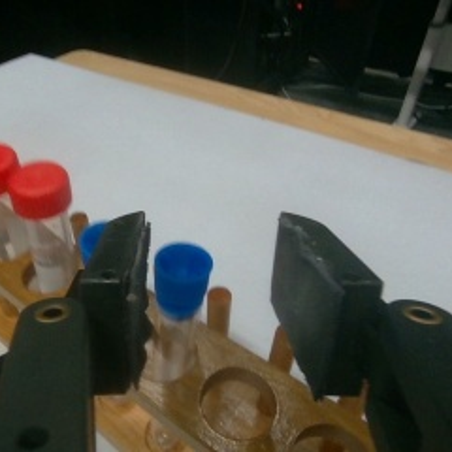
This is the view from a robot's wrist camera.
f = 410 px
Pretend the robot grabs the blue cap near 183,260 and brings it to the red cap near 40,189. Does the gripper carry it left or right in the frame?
left
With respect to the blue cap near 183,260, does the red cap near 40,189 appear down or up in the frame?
up
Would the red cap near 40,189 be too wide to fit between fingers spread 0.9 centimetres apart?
yes
